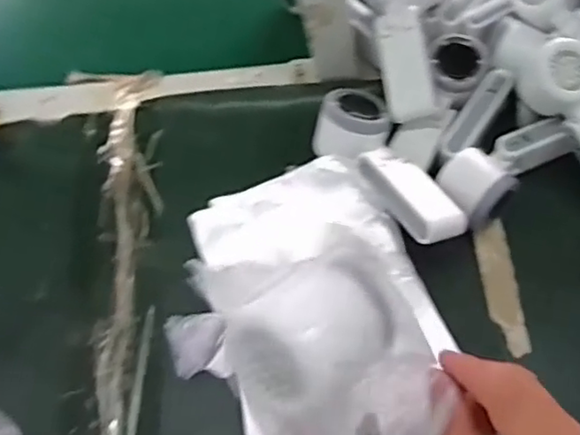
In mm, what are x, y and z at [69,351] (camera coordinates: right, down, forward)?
(-164, 106, 550)

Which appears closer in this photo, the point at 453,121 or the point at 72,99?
the point at 453,121

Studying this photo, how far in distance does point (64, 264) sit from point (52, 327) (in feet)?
0.187

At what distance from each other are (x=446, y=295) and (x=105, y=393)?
10.86 inches

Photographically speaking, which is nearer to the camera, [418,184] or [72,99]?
[418,184]

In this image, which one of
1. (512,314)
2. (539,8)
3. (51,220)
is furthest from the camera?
(51,220)

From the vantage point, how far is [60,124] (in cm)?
65.6

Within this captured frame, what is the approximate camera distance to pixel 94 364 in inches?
21.24

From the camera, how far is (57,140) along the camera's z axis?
0.652 m

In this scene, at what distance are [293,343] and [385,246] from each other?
9.63 inches

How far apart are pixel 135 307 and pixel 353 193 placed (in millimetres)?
199

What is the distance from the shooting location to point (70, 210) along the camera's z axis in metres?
0.615

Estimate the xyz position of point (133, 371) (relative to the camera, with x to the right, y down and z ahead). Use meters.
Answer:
(-0.113, 0.121, 0.529)

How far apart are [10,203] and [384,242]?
34.3 centimetres

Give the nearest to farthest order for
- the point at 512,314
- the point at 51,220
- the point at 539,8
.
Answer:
the point at 512,314
the point at 539,8
the point at 51,220

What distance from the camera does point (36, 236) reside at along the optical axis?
611mm

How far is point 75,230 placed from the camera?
604 mm

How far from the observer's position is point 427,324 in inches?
17.66

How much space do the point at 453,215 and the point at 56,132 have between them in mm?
391

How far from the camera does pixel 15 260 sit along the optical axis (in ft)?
1.978

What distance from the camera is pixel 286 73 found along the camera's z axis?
25.15 inches

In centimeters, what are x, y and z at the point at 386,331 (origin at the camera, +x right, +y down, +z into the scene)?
(4.6, 5.2, 28.0)
